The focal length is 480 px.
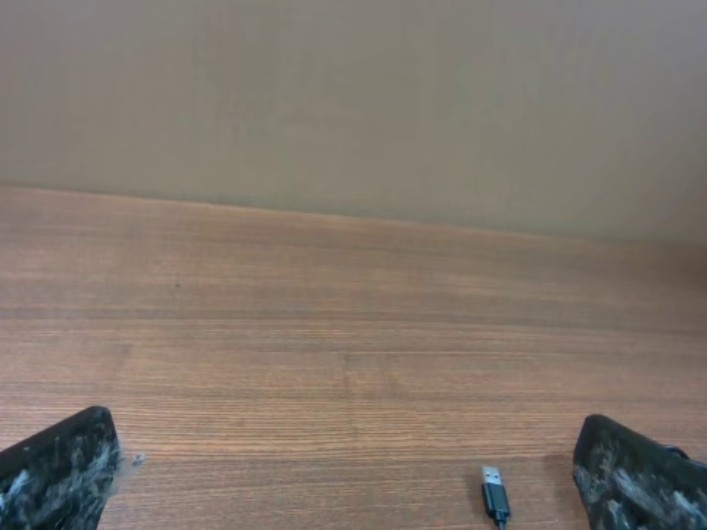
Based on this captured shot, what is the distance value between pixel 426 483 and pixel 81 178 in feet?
1.708

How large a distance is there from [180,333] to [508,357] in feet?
0.914

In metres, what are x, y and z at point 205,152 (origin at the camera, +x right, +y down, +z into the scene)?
(-0.179, -0.136, 0.578)

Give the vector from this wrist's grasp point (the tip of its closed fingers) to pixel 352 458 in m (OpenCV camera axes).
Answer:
(0.001, 0.088, 0.206)

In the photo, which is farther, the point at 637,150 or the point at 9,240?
the point at 637,150

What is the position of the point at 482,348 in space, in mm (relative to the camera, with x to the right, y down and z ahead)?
(115, 74, 425)

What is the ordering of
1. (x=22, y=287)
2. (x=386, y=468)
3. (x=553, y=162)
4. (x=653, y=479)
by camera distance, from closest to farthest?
1. (x=653, y=479)
2. (x=386, y=468)
3. (x=22, y=287)
4. (x=553, y=162)

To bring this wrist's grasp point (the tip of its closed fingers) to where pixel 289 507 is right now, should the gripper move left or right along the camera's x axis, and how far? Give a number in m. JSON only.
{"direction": "left", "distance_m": 0.035}

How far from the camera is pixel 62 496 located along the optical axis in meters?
0.078

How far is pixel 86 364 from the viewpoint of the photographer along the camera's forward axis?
33.4 centimetres

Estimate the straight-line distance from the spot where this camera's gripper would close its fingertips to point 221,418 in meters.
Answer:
0.242

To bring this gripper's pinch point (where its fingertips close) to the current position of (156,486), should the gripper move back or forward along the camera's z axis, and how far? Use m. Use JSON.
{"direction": "forward", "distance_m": 0.168}

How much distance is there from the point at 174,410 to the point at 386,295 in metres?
0.234

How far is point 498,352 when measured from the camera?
0.425m

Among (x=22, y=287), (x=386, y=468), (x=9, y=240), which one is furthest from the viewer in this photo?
(x=9, y=240)

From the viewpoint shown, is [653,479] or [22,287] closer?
[653,479]

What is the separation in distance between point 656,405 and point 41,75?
2.232 feet

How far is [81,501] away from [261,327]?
320 millimetres

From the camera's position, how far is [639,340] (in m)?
0.478

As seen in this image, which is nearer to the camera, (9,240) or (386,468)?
(386,468)

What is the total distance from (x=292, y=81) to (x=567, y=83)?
34.1 cm

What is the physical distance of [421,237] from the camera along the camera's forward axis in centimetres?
61.0

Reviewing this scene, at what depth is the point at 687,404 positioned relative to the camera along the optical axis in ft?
1.323

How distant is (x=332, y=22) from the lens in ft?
1.725

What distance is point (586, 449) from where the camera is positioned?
9.2 centimetres

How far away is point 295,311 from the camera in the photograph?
0.429 meters

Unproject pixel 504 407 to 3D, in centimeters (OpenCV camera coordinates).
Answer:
(11.6, 10.9, 36.5)
